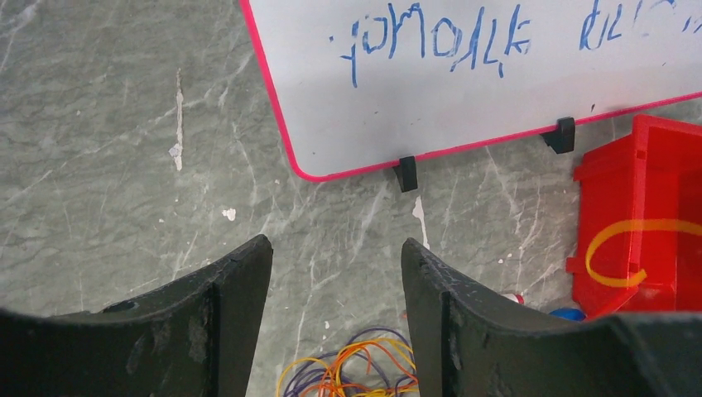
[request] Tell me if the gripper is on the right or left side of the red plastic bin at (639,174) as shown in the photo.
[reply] left
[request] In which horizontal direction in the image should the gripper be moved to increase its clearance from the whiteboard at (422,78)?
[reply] left
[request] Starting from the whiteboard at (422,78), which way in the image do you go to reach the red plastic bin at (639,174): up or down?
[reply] down
